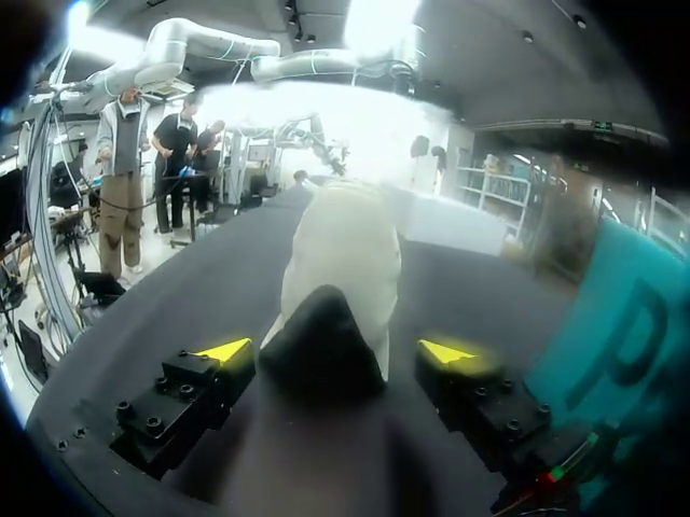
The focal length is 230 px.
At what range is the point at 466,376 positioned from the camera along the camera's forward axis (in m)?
0.063

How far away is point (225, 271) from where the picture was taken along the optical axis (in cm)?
25.4

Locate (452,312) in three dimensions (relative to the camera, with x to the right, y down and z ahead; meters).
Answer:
(0.132, 0.059, 0.234)

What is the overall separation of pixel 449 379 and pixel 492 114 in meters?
4.956

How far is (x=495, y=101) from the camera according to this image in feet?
8.659

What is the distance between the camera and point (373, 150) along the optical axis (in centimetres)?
403.4

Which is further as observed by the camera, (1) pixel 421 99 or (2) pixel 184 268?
(1) pixel 421 99

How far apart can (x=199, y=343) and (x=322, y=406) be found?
4.12 inches

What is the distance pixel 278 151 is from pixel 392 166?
224.3cm

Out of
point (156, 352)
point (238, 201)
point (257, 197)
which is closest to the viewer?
point (156, 352)

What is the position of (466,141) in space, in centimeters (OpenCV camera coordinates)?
(282.7, -264.2, 390.8)

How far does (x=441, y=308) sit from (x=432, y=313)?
20 mm

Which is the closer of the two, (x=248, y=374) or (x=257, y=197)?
(x=248, y=374)

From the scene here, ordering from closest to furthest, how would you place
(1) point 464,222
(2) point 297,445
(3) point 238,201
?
(2) point 297,445 → (1) point 464,222 → (3) point 238,201

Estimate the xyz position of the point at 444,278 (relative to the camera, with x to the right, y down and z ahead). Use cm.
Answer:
(16.4, 2.6, 32.2)

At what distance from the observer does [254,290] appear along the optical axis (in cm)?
22.8

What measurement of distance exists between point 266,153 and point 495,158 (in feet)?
13.104

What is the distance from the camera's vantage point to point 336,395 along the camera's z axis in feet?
0.417

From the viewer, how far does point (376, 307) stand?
0.398ft

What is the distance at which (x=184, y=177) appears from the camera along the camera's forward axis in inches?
64.85

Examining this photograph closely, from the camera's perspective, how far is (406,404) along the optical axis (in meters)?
0.124

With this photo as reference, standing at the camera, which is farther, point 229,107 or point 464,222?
point 229,107

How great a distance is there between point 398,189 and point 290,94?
13.755 ft
